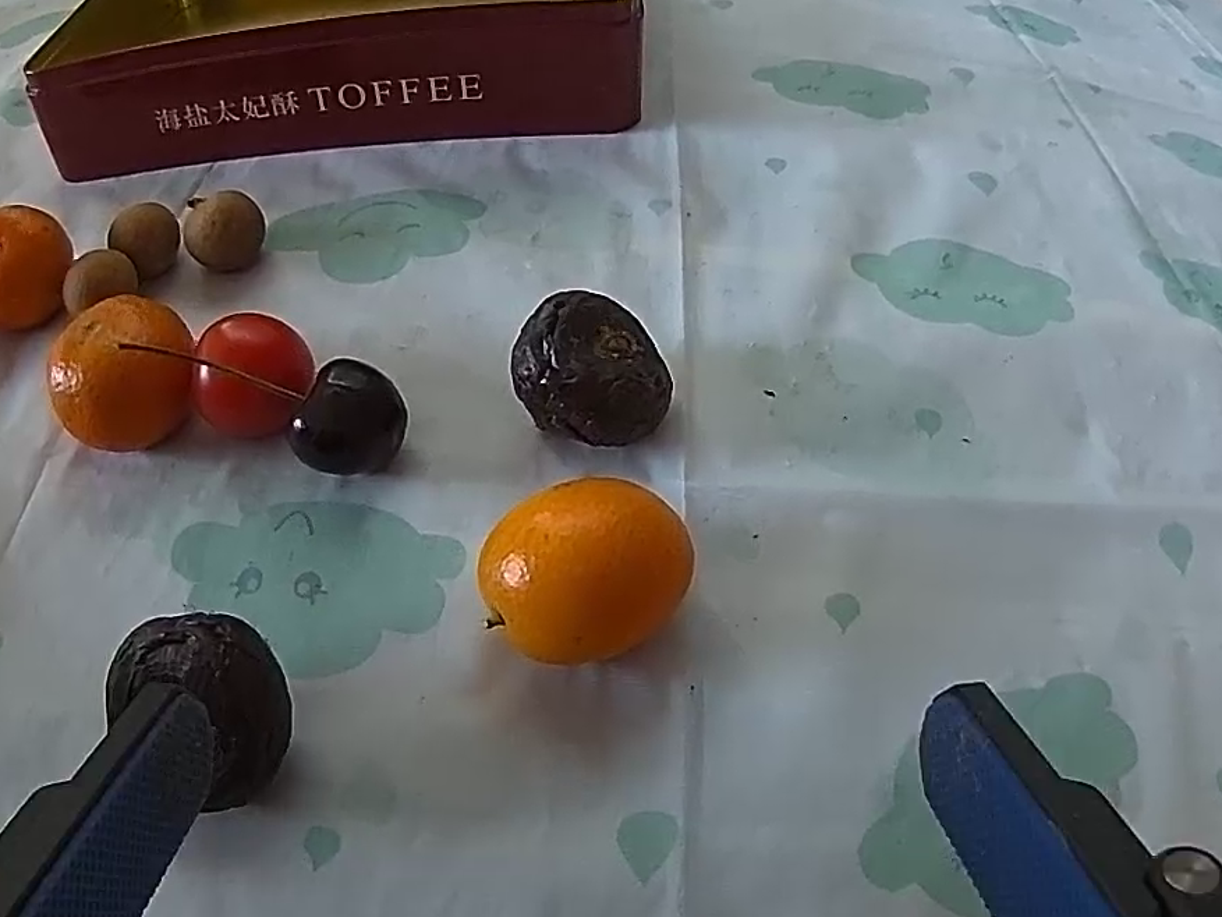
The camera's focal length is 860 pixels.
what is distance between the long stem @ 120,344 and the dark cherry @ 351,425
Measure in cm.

~6.4 centimeters

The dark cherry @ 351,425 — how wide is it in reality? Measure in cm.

About 2.5 centimeters across.

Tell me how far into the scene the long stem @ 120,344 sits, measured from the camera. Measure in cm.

Approximately 18.7 centimeters.

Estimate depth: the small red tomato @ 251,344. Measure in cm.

Close to 19.4 centimeters.

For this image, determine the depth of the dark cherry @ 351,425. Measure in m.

Approximately 0.187 meters.

